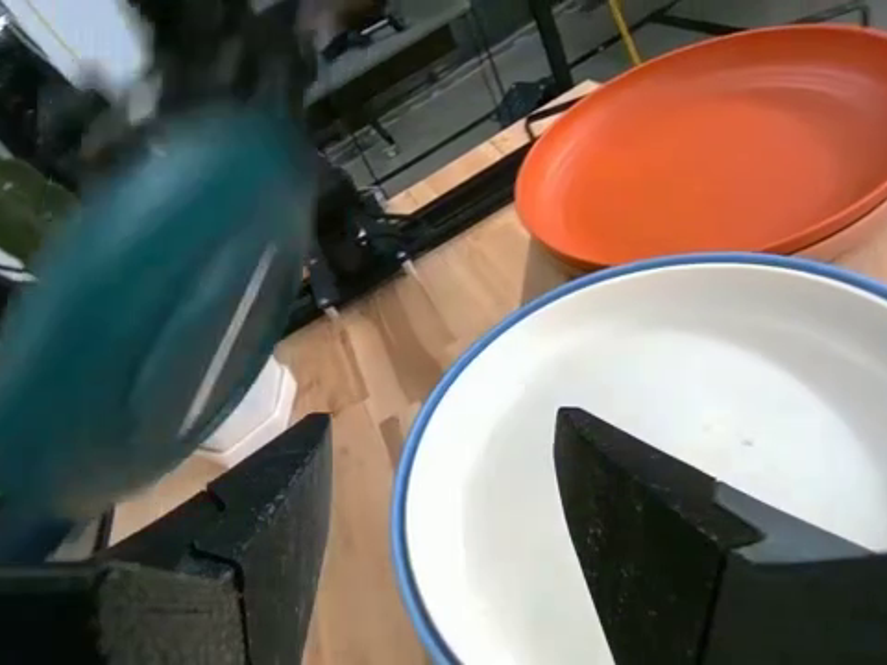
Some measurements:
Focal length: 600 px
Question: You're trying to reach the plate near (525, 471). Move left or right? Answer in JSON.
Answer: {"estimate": "right"}

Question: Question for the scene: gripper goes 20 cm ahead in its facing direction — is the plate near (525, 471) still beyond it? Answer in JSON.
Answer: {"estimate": false}

